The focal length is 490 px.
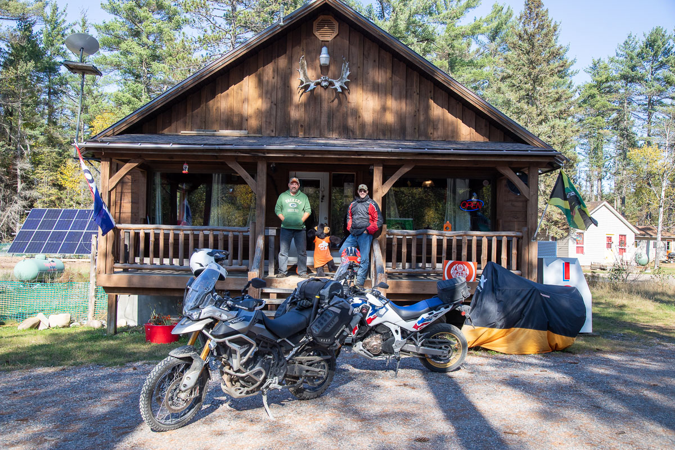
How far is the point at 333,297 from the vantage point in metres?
5.00

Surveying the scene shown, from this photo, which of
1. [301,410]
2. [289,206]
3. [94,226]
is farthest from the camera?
[94,226]

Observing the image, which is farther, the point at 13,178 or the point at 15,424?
the point at 13,178

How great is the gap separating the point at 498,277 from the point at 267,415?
4.24 m

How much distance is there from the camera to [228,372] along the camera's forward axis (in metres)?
4.20

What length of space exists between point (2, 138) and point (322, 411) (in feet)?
133

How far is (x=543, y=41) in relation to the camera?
33.4m

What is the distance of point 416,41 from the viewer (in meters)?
31.9

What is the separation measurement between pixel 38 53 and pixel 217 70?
3466 centimetres

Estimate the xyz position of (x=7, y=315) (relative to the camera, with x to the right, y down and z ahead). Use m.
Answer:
(-7.45, 2.05, 10.99)

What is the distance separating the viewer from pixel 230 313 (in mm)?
4207

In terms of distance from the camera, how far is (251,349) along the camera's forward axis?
14.0 feet

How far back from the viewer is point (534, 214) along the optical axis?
9023mm

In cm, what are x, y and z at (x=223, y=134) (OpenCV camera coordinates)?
(-244, -194, 1046)

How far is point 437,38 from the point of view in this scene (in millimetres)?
32625

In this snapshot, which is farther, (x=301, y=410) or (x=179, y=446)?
(x=301, y=410)

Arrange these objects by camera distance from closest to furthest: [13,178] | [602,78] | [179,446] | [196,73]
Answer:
[179,446], [196,73], [13,178], [602,78]

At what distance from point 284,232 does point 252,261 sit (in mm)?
773

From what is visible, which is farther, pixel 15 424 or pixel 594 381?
pixel 594 381

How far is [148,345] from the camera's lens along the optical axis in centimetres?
792

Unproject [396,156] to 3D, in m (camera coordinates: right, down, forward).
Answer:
(1.09, -1.26, 9.02)

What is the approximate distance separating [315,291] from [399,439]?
157cm

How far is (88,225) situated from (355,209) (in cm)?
1393
